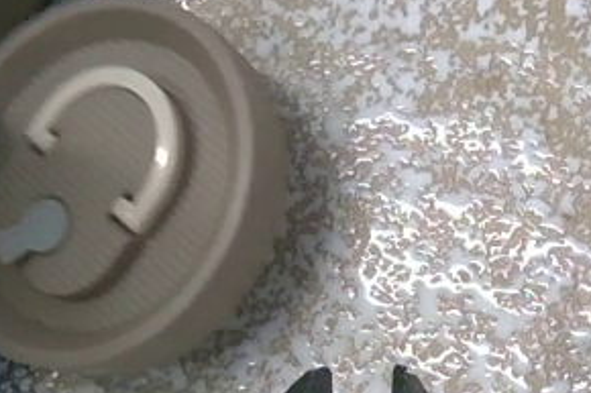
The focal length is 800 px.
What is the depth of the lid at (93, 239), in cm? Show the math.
Real span: about 11.1 cm
Edges: (54, 367), (166, 3)
Span in pixels = sqrt((166 - 54)^2 + (367 - 3)^2) = 381 px
Distance = focal length * real span / span in pixels = 800 * 11.1 / 381 = 23.3 cm
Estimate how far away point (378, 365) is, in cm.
23.7
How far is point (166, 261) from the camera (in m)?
0.23
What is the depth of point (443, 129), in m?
0.24
